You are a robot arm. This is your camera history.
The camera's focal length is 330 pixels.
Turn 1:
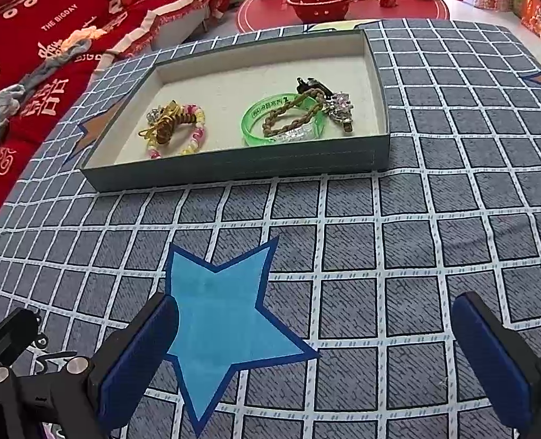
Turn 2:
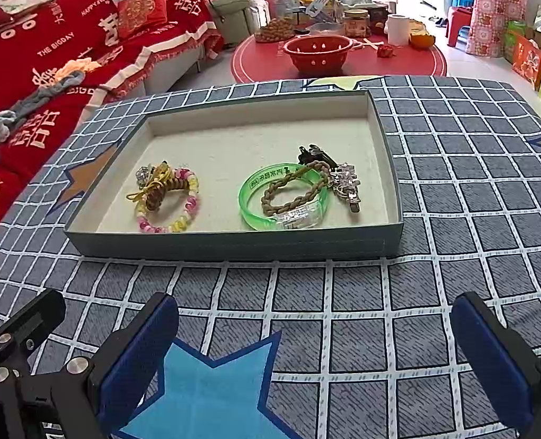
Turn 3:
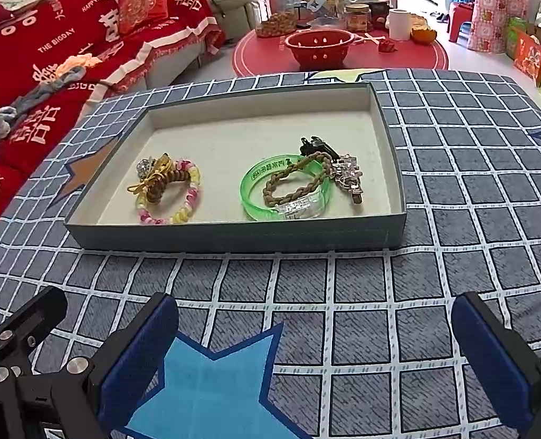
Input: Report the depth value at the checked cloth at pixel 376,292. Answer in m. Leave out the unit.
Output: 0.200
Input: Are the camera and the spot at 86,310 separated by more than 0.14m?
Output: yep
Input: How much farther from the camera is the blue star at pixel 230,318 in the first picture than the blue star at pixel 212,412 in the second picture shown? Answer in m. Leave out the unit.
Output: 0.029
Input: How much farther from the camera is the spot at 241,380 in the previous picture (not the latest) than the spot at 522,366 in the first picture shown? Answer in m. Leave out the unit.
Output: 0.127
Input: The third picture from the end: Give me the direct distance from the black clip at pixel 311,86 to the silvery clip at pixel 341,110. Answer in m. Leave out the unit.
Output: 0.049
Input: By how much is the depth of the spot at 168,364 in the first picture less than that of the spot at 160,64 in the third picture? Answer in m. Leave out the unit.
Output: 1.319
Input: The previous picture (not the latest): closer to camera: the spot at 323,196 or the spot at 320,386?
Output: spot at 320,386
